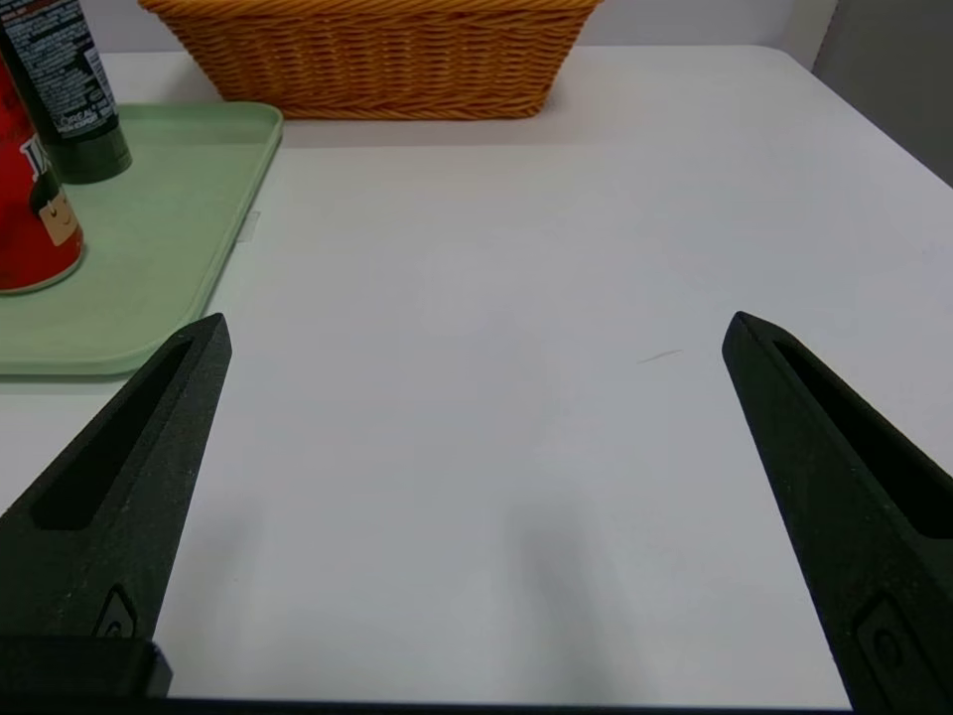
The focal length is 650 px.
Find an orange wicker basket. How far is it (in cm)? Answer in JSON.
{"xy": [328, 58], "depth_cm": 41.2}
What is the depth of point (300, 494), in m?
0.218
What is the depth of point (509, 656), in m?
0.177
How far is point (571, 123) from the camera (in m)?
0.429
